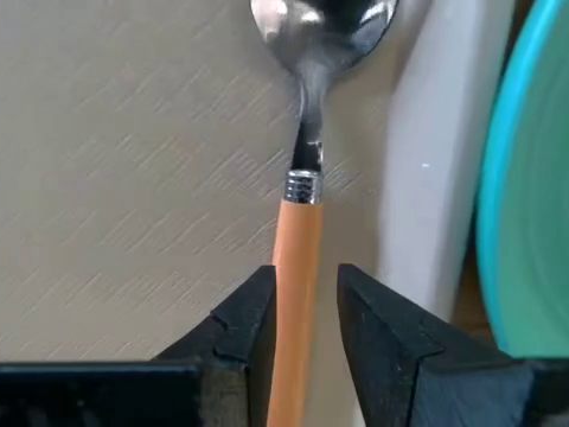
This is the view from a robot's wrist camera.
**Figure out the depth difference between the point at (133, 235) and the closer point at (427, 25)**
2.2 centimeters

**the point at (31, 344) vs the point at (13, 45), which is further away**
the point at (31, 344)

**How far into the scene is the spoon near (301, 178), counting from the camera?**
12.1 centimeters

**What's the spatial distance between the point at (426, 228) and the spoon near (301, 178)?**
4.1 centimeters

